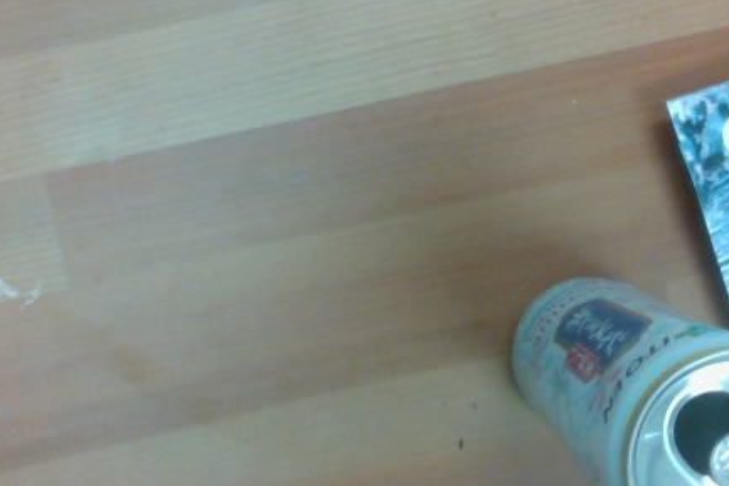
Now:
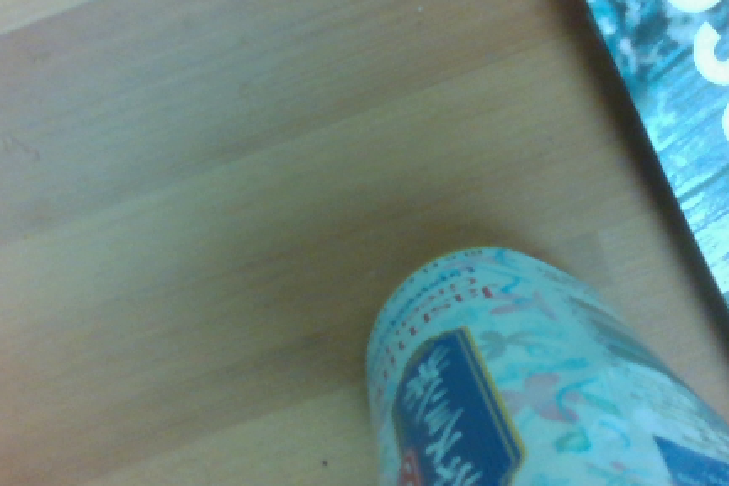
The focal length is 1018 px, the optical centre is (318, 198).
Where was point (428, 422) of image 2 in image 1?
[588, 329]
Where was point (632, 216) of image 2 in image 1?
[688, 276]
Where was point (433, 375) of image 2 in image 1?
[586, 314]
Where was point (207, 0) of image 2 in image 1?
[450, 108]
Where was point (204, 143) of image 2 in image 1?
[433, 191]
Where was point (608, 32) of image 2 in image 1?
[689, 159]
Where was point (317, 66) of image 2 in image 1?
[508, 155]
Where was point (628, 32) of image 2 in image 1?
[701, 161]
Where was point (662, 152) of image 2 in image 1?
[713, 234]
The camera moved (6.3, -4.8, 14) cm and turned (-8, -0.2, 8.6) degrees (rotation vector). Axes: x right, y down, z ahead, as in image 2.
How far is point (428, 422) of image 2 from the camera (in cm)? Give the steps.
Match in image 1: (588, 329)
Lens distortion: small
Without the rotation = (588, 329) rotated by (8, 0.2, -8.6) degrees = (596, 145)
Parallax in y = 145 − 422 = -277 px
Pixels from centre = 145 − 198 = -53 px
Depth = (focal length × move down − pixels from centre × move ahead) ÷ parallax = (1018 × (-4.8) − (-53) × 14) ÷ (-277) = (-4886.4 − (-742)) ÷ (-277) = -4144.4 ÷ (-277) = 15.0 cm
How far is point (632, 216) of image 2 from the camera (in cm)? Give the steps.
Match in image 1: (688, 276)
Lens distortion: small
Without the rotation = (688, 276) rotated by (8, 0.2, -8.6) degrees = (690, 77)
Parallax in y = 77 − 216 = -139 px
Pixels from centre = 77 − 198 = -121 px
Depth = (focal length × move down − pixels from centre × move ahead) ÷ parallax = (1018 × (-4.8) − (-121) × 14) ÷ (-139) = (-4886.4 − (-1694)) ÷ (-139) = -3192.4 ÷ (-139) = 23.0 cm
